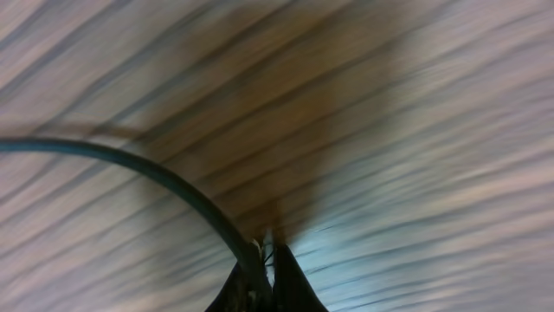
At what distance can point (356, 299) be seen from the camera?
10.5cm

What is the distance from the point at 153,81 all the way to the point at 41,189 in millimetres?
52

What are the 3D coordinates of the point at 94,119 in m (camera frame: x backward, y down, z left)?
(-0.078, -0.010, 0.050)

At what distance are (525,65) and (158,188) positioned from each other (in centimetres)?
10.8

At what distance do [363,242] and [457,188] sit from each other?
0.034 m

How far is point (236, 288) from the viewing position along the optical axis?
6.4 centimetres

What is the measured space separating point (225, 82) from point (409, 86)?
0.049 meters

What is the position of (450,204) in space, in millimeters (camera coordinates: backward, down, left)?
(-90, 16, -57)

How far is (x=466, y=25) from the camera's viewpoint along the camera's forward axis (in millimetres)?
70

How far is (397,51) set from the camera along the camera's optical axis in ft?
0.236

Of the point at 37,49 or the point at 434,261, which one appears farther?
the point at 434,261

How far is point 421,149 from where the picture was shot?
3.25 inches

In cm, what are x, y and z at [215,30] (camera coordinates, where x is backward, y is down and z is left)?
(-7.0, -3.1, 1.5)

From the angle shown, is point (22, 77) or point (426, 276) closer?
point (22, 77)

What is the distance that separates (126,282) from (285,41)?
0.099 m

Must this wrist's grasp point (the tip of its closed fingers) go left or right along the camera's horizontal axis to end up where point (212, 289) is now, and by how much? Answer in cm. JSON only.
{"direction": "left", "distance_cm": 2.3}

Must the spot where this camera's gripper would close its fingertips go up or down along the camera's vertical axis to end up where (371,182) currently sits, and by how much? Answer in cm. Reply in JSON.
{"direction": "up", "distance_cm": 2.6}

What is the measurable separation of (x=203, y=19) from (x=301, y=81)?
0.095ft

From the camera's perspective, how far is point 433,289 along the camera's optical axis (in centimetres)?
10.4

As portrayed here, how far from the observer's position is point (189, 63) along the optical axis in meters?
0.073

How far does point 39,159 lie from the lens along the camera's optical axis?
0.083 metres

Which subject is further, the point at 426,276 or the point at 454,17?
the point at 426,276

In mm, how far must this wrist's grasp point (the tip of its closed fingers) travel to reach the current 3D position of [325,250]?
18

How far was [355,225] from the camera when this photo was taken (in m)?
0.093

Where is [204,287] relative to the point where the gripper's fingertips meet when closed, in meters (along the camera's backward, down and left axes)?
(-0.008, 0.014, 0.025)
